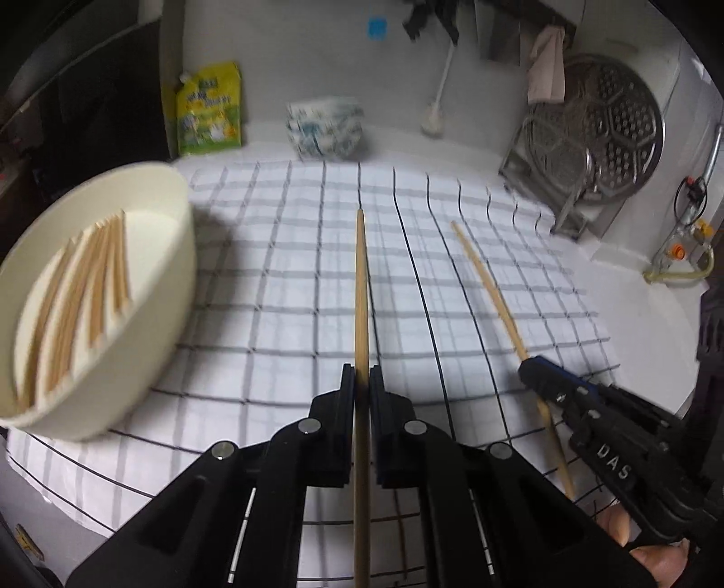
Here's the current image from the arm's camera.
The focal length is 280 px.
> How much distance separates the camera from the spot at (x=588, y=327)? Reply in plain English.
The spot at (x=588, y=327) sits 25.5 centimetres from the camera.
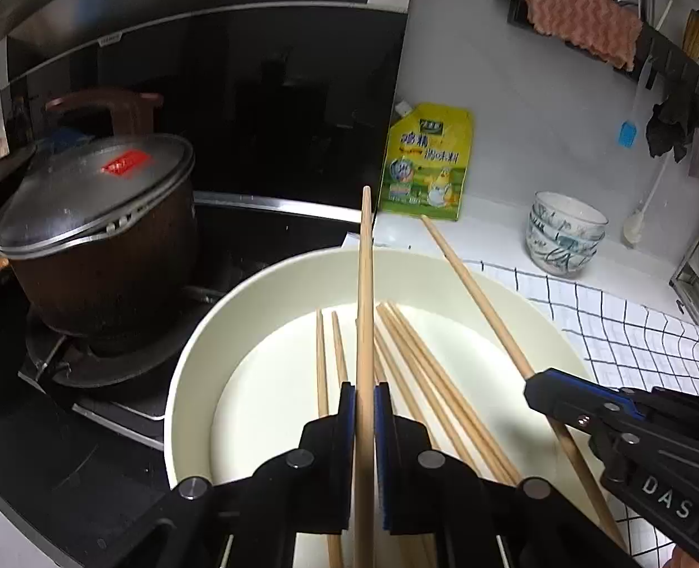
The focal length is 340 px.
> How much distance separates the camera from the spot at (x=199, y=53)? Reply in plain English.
The spot at (x=199, y=53) sits 35.6 centimetres from the camera.
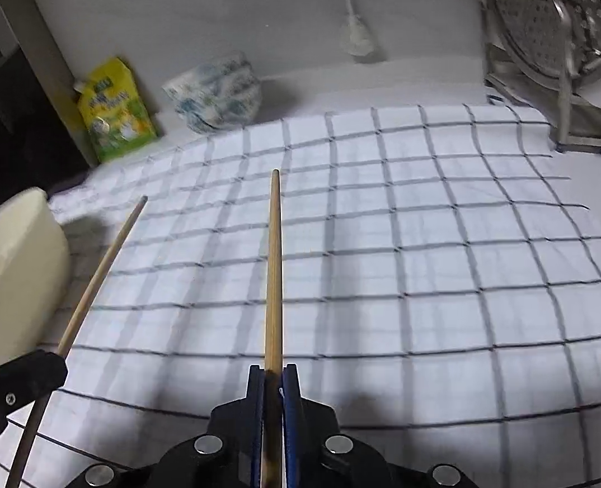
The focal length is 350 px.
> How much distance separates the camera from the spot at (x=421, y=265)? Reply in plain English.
The spot at (x=421, y=265) sits 20.5 centimetres from the camera.
